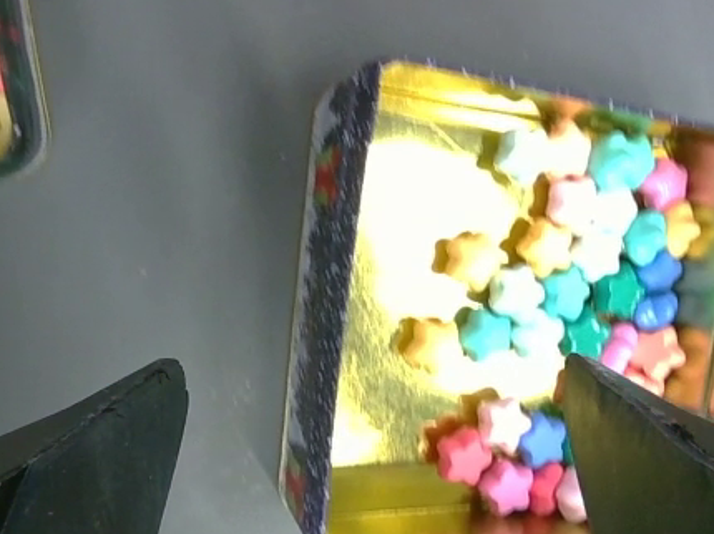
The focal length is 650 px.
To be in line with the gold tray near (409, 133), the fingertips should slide 1.4 centimetres right.
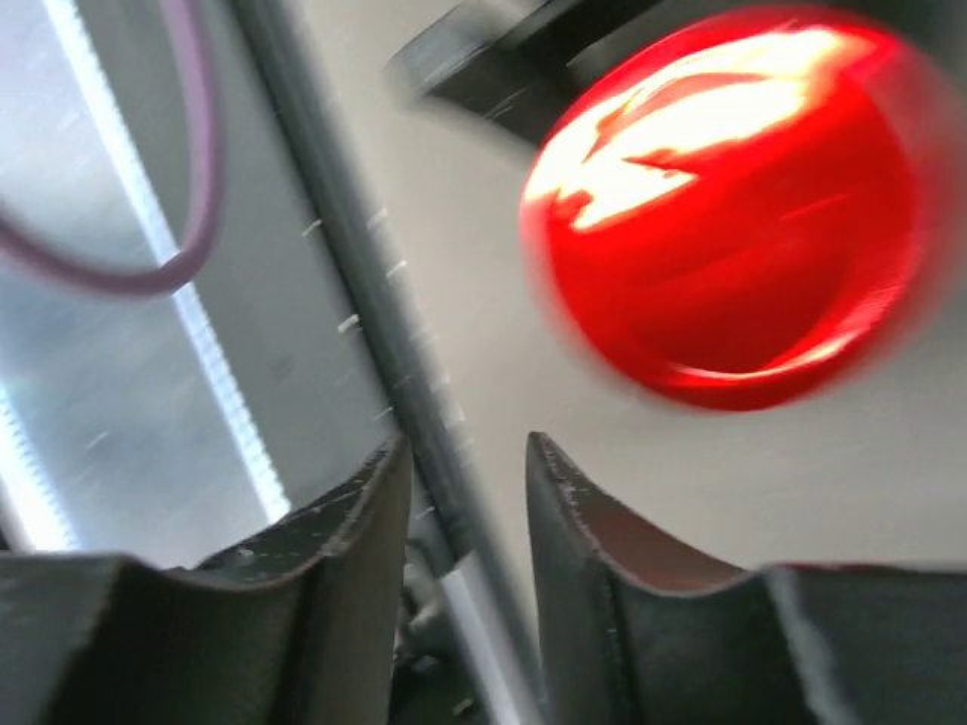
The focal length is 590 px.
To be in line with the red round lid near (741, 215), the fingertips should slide 4.3 centimetres right.
